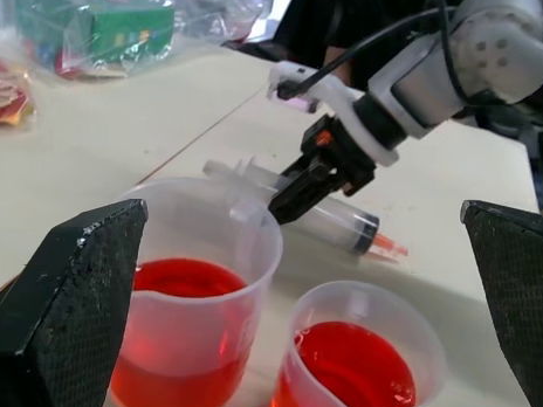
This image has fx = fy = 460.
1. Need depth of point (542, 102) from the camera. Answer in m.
Somewhere near 0.288 m.
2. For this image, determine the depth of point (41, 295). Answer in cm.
Somewhere near 6.2 cm.
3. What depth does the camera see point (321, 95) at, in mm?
It's roughly 323 mm from the lens.
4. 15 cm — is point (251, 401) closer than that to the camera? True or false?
false
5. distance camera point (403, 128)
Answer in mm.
Maybe 325 mm.
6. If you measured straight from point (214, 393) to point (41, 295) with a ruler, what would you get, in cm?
That's roughly 21.5 cm.
